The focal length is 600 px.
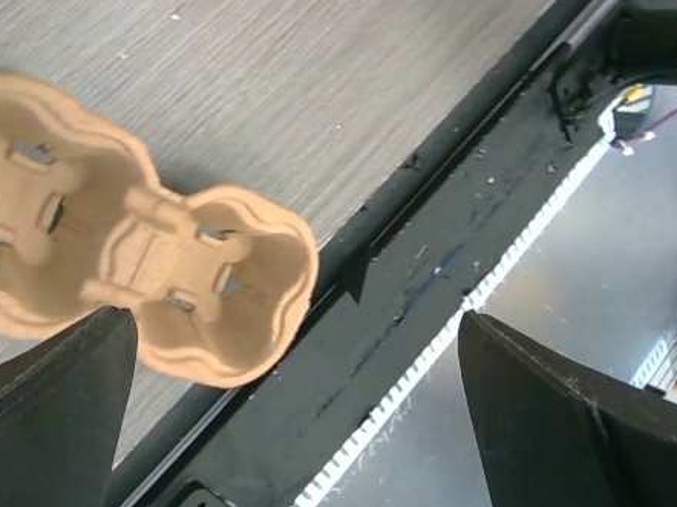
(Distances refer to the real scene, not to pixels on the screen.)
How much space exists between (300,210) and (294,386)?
12.6 cm

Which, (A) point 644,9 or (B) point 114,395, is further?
(A) point 644,9

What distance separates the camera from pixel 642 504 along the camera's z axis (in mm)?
71

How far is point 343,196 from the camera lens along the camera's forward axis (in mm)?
404

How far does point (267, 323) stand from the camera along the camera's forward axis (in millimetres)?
345

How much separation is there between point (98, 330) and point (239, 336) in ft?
0.76

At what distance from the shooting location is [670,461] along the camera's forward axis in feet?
0.22

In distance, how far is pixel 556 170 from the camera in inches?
21.38

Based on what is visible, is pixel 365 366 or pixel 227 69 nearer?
pixel 227 69

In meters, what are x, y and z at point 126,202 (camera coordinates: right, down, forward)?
(-0.100, -0.024, 0.278)

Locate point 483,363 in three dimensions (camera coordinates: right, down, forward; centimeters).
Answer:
(3.1, 2.3, 12.9)

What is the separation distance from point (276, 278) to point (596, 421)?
0.909ft

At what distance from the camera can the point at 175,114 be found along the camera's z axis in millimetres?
316

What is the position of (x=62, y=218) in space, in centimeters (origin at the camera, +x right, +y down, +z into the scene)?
(-13.6, -1.7, 28.9)

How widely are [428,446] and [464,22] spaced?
0.35 metres

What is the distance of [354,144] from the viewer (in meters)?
0.40

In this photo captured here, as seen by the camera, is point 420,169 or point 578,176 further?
point 578,176

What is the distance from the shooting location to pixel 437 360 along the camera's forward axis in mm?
515

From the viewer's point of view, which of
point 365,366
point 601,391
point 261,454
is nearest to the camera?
point 601,391

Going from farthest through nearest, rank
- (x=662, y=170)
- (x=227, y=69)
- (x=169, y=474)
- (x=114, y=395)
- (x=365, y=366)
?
(x=662, y=170), (x=365, y=366), (x=169, y=474), (x=227, y=69), (x=114, y=395)

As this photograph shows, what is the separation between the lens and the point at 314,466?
17.93 inches

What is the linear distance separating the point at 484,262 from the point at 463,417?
0.496ft

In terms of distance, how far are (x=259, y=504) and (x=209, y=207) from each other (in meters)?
0.24
